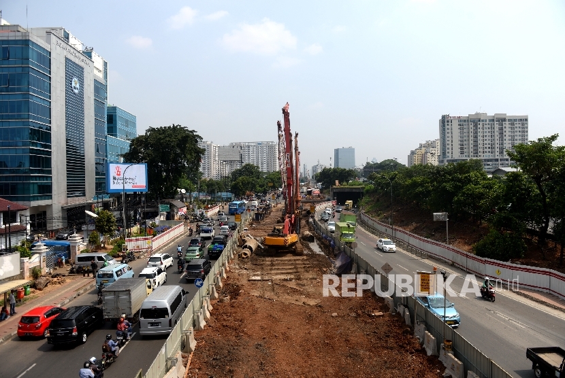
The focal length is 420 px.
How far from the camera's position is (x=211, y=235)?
153 feet

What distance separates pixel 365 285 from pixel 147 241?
76.8 feet

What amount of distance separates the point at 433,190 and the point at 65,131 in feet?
161

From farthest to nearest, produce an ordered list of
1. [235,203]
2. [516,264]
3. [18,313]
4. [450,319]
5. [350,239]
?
[235,203] > [350,239] > [516,264] > [18,313] > [450,319]

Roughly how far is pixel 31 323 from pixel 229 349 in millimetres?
8493

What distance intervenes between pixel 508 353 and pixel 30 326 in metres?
18.7

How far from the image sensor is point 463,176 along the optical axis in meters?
47.7

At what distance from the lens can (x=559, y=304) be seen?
72.1ft

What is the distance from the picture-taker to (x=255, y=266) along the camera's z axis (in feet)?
109

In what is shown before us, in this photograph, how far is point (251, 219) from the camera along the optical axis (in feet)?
225

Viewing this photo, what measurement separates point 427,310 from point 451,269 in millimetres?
17788

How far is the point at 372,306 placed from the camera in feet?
68.9

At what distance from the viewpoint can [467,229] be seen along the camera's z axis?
4647 centimetres

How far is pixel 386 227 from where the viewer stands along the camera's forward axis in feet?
179

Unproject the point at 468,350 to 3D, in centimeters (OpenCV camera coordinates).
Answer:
(547, 475, 1223)

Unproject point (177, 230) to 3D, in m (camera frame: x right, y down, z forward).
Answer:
(-13.03, 5.19, 51.56)

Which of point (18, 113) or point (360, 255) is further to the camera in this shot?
point (18, 113)

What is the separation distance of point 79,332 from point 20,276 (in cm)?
1325

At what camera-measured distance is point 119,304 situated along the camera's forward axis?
17.9 meters

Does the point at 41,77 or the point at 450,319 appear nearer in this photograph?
the point at 450,319

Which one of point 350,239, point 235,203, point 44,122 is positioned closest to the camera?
point 350,239

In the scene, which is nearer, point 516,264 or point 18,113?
point 516,264

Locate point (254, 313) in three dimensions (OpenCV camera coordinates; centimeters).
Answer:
(-134, 606, 2020)
